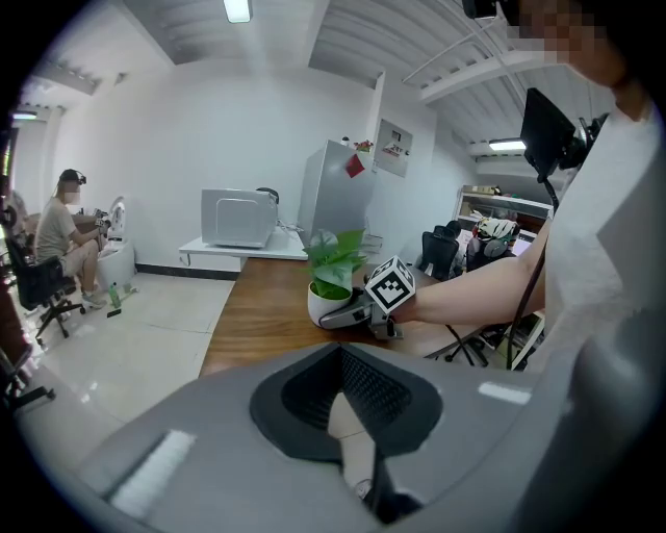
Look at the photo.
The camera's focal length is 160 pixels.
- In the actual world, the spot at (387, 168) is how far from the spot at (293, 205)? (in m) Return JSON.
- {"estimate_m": 1.150}
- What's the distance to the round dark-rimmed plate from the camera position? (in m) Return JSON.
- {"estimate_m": null}
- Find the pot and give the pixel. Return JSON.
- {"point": [324, 303]}
